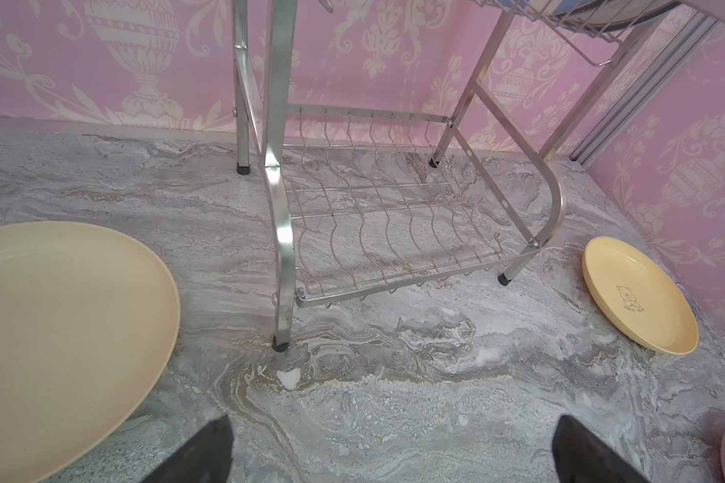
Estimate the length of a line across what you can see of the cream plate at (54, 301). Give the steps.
True size ≈ 19.0 cm
Opposite edges: (52, 221), (52, 473)
Size in the image = 473 - 221 = 252 px
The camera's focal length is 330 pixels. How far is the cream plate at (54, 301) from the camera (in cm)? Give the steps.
Distance from the camera = focal length * true size / size in the image = 330 * 19.0 / 252 = 24.9 cm
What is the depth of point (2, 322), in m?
0.254
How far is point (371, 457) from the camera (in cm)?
28.9
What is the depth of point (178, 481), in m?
0.070
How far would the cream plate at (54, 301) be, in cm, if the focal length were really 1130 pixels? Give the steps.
Distance from the camera = focal length * true size / size in the image = 1130 * 19.0 / 252 = 85.2 cm
